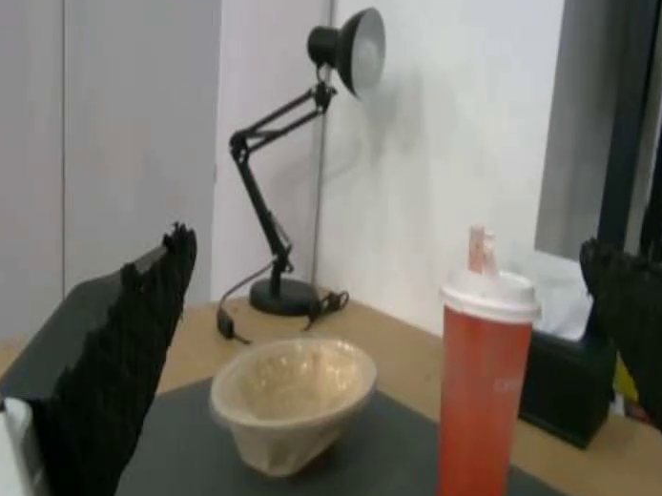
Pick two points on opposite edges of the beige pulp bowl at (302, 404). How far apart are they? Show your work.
Actual span ≈ 13.6 cm
Opposite edges: (255, 346), (333, 441)
Apparent span = √((333 − 255)² + (441 − 346)²) = 123 px
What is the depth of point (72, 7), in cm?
103.7
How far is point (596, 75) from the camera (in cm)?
88.8
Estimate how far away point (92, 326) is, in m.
0.082
